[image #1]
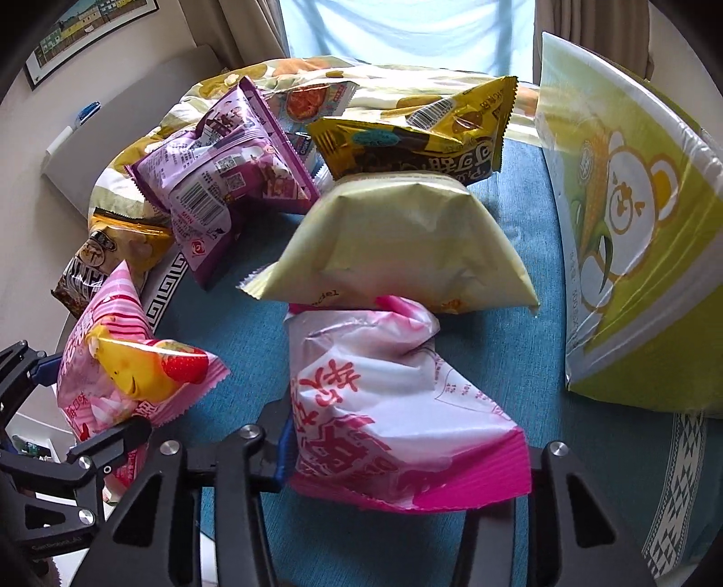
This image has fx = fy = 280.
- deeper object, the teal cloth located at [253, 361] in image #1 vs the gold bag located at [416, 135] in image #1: the teal cloth
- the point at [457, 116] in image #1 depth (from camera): 5 in
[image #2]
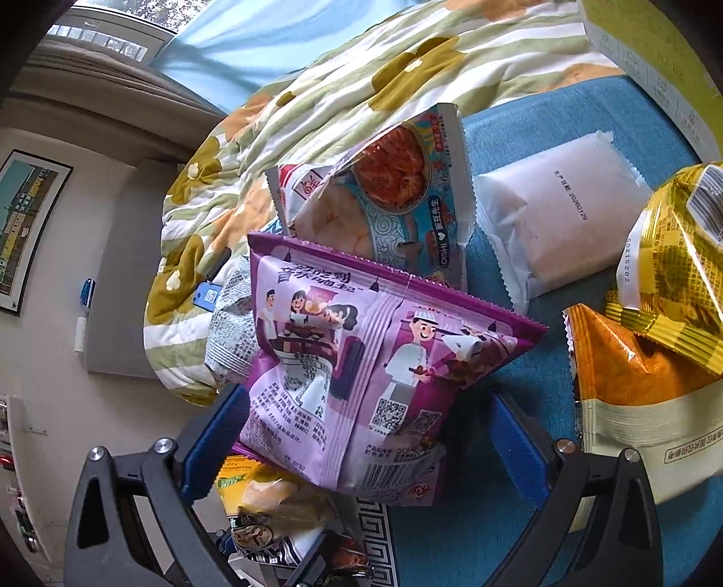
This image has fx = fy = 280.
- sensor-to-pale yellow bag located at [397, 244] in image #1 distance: 4 in
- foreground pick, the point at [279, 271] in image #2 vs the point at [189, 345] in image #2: the point at [279, 271] in image #2
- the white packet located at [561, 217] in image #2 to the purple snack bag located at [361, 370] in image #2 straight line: 4 in
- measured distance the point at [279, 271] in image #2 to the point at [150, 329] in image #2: 34 in
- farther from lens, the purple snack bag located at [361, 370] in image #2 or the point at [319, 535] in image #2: the point at [319, 535] in image #2
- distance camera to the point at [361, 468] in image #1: 3 in
